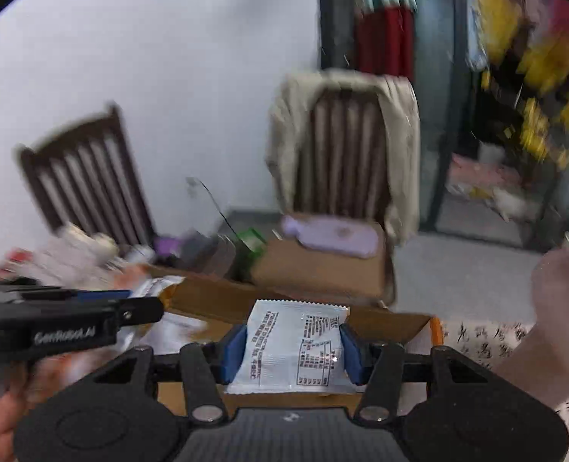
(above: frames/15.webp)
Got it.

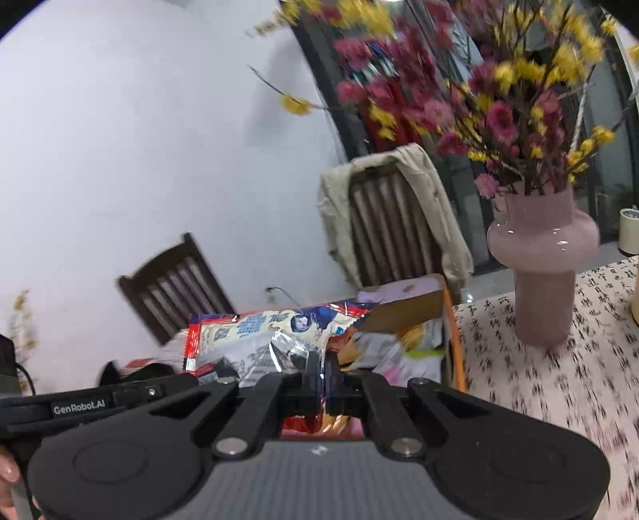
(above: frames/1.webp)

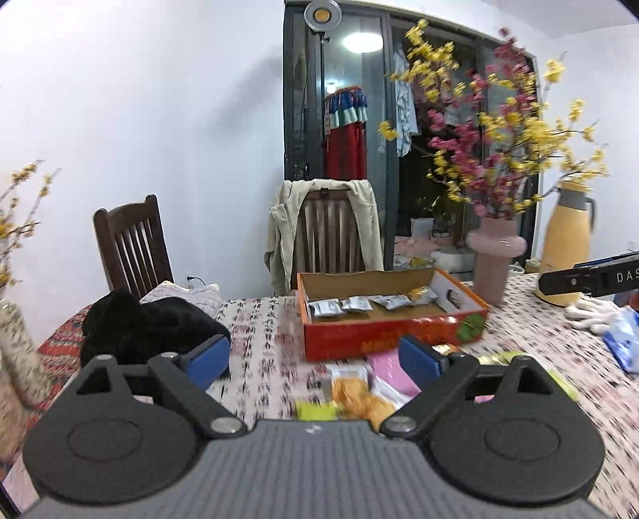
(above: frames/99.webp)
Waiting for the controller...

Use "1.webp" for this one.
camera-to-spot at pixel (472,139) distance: 0.23 metres
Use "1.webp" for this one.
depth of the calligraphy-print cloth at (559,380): 0.25 metres
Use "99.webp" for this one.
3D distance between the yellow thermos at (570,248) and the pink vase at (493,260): 0.22 metres
